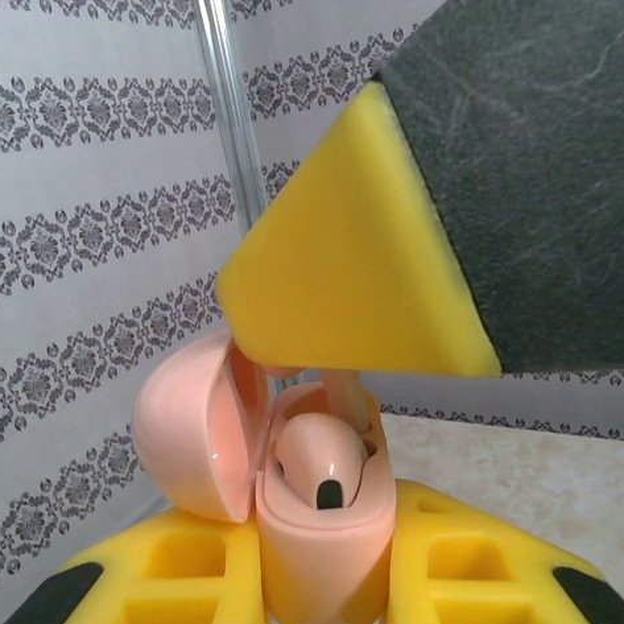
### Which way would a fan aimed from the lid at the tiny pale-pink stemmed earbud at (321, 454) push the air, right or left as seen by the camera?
Right.

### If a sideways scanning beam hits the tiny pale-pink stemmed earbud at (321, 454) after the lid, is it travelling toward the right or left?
Right.

